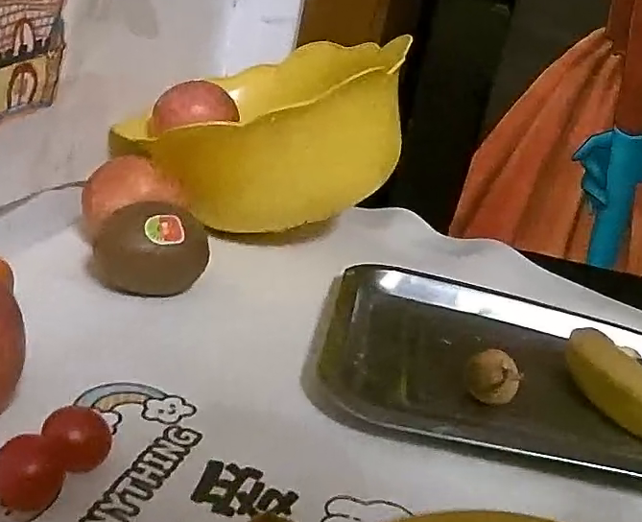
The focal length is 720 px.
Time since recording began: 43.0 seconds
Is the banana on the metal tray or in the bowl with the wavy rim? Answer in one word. Tray
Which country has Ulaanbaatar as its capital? Mongolia
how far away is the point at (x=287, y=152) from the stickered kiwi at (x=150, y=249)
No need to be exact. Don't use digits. twelve centimetres
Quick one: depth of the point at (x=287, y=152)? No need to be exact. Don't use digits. forty-five centimetres
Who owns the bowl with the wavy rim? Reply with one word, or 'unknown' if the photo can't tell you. Unknown
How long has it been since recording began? It has been 43.0 seconds since recording began.
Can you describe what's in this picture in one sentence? A white printed tablecloth holds a yellow wavy-rimmed bowl, a stickered brown fruit, some round reddish items and a shiny metal tray with a banana and a small round tan object on it.
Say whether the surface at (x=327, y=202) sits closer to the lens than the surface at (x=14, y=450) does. no
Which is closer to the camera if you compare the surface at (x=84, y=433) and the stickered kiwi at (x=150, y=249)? the surface at (x=84, y=433)
